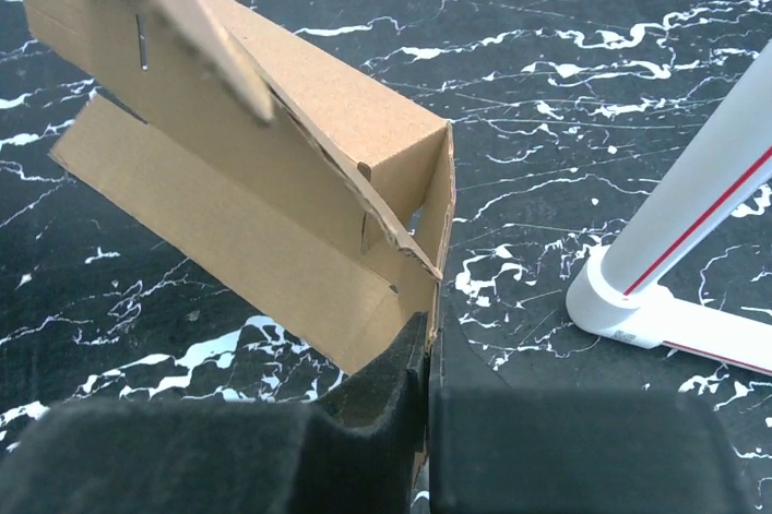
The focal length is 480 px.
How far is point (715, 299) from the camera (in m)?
0.277
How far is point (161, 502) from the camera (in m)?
0.029
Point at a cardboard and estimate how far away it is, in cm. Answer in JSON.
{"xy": [266, 157], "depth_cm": 16.6}
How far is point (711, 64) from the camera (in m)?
0.382
